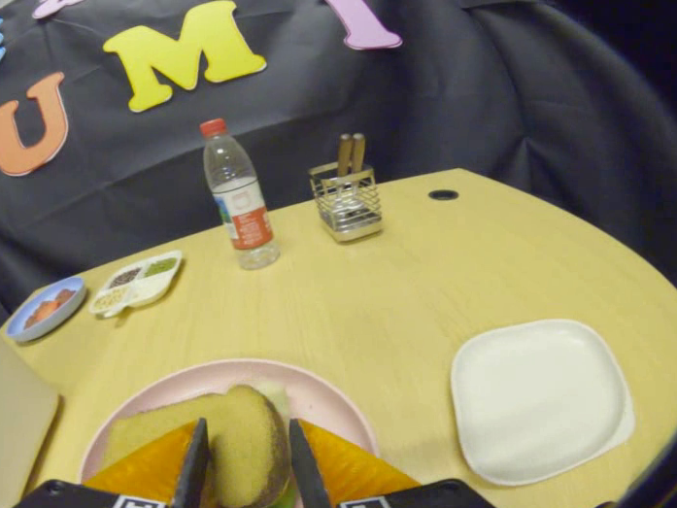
(1) What's the depth of the wooden table at [368, 298] in this frame in cm?
Solution: 32.9 cm
(2) Distance of the pink plate at [329, 401] from the lens in cm?
Solution: 18.3 cm
(3) Estimate the distance that separates the divided white dish at [137, 283] and the pink plate at [329, 401]. Answer in cm.
Solution: 40.0 cm
(4) Camera-wise, the divided white dish at [137, 283] or the spot at [239, 494], which is closer?
Solution: the spot at [239, 494]
